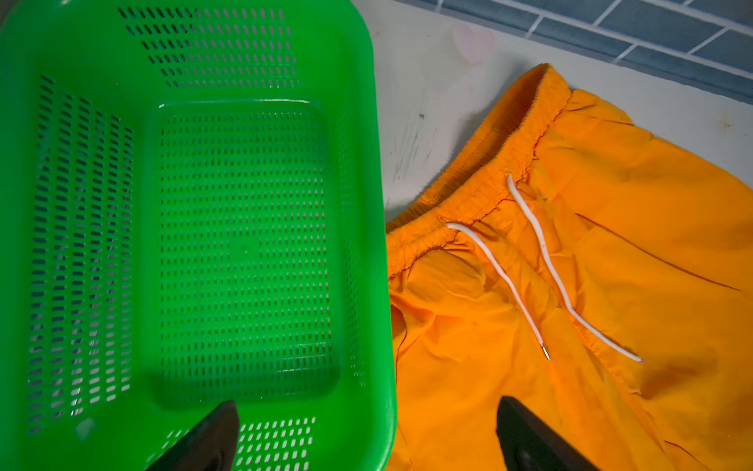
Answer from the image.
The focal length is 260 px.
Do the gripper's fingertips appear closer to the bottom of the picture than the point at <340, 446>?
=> no
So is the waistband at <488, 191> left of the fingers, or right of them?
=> right
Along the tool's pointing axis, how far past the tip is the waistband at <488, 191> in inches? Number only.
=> 8.9
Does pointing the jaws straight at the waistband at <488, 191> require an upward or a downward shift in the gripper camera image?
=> up
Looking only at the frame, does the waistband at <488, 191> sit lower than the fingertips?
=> no
